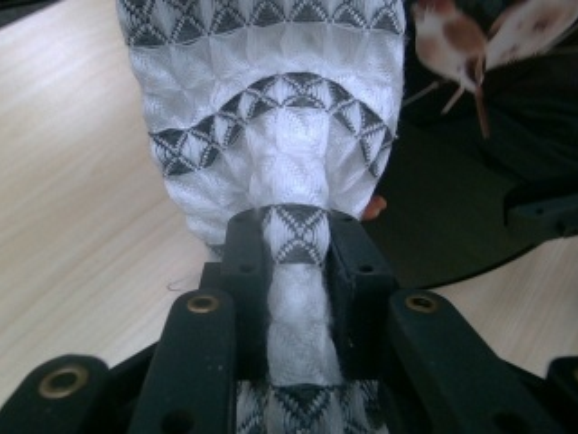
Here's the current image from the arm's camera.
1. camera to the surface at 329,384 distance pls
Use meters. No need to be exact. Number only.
0.08
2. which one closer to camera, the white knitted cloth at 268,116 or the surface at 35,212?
white knitted cloth at 268,116
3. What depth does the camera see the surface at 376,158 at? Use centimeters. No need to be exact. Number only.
10
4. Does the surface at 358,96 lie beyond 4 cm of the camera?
Yes
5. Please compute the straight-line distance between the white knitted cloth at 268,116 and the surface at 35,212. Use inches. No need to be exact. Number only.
9
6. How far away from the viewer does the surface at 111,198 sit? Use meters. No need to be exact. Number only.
0.26
